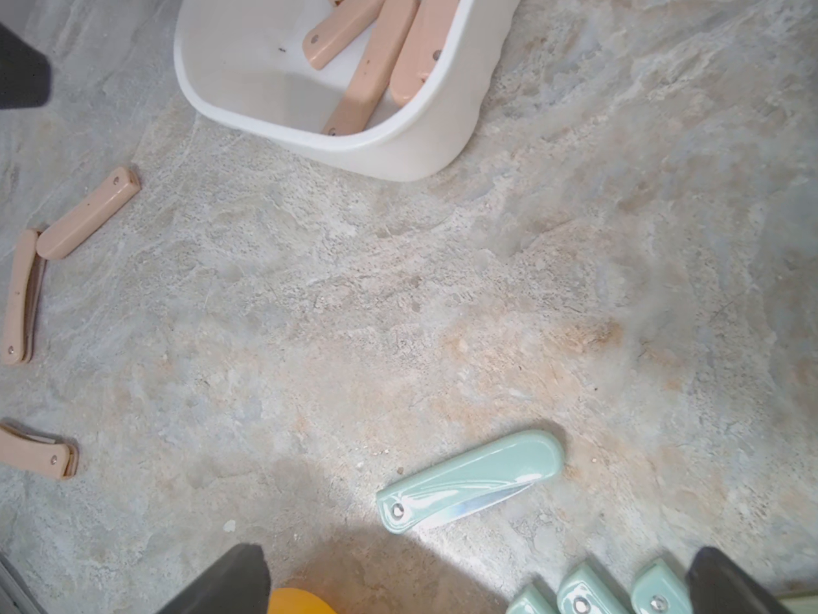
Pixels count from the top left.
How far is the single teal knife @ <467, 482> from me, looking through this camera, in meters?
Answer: 0.214m
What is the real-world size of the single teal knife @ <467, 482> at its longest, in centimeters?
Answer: 10.2cm
